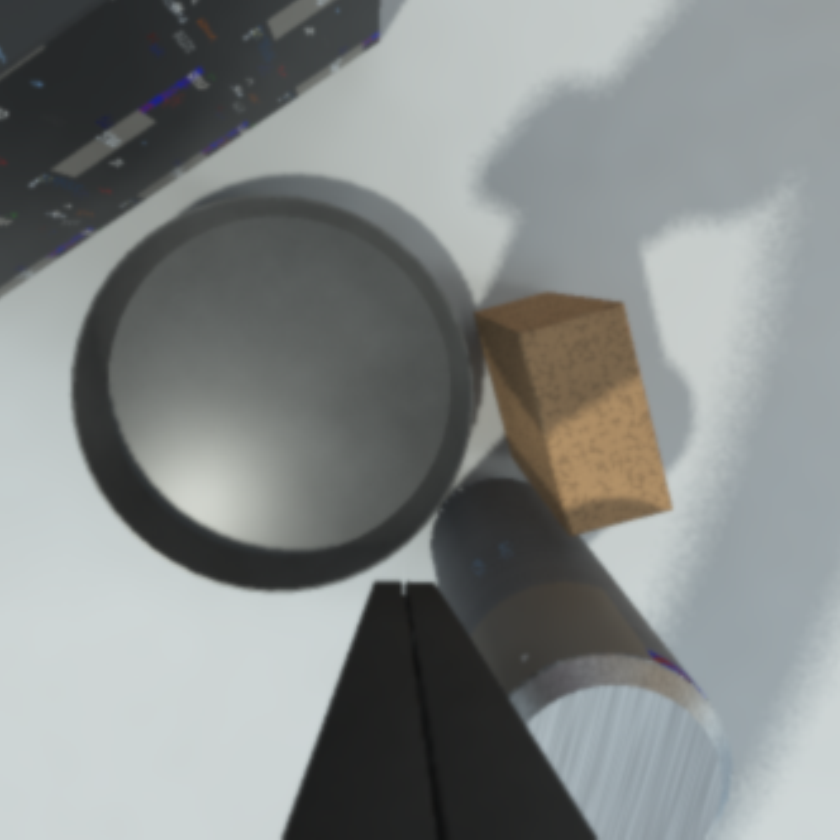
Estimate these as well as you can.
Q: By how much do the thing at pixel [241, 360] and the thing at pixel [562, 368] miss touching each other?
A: 0.8 cm.
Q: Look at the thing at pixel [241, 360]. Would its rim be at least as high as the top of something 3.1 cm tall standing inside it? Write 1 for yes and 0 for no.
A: 0
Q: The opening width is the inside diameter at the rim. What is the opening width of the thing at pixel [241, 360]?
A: 14.1 cm.
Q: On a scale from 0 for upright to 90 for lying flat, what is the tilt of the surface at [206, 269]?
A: 90°.
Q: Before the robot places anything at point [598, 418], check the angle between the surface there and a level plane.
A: 0°.
